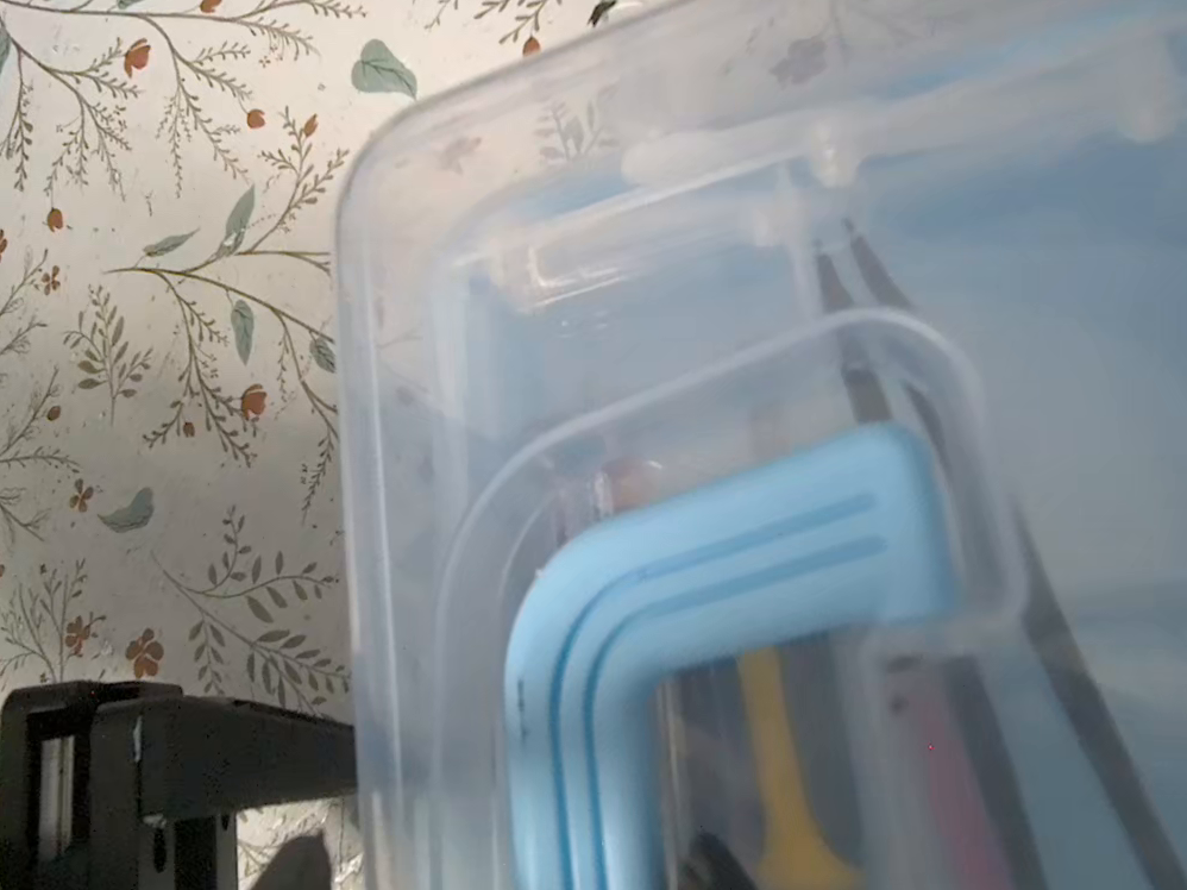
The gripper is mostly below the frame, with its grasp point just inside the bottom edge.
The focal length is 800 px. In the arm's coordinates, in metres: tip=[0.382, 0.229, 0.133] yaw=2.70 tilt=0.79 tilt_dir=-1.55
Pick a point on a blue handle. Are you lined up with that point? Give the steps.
Blue handle: pixel (713, 559)
Going straight down, the gripper lands at: (496, 883)
Error right in the image ≈ 0.028 m
Error up in the image ≈ 0.035 m
Image right, in the arm's axes = (cos(yaw), sin(yaw)) = (cos(2.70), sin(2.70)) = (-0.904, 0.427)
Image up, in the arm's axes = (-sin(yaw), cos(yaw)) = (-0.427, -0.904)
Move = error right * image right + error up * image up = 0.028 * (-0.904, 0.427) + 0.035 * (-0.427, -0.904) = (-0.040, -0.020) m
New position = tip + move = (0.382, 0.229) + (-0.040, -0.020) = (0.342, 0.209) m
Length of the move = sqrt((-0.040)^2 + (-0.020)^2) = 0.045 m
Lined up (within 0.02 m)? 0.045 >= 0.02, so no
